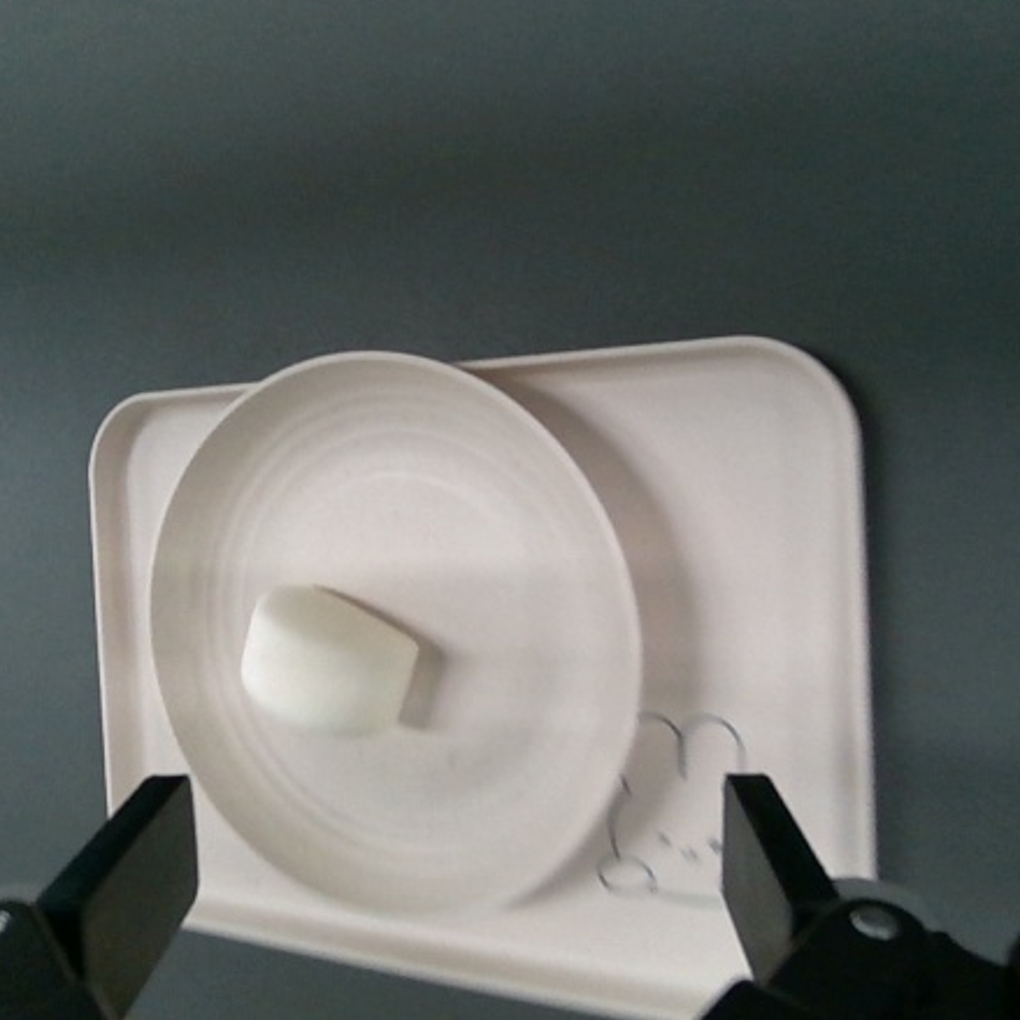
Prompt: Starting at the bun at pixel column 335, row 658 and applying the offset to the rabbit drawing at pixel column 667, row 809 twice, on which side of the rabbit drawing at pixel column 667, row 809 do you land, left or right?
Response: right

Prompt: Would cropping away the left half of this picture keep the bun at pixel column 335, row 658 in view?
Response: no

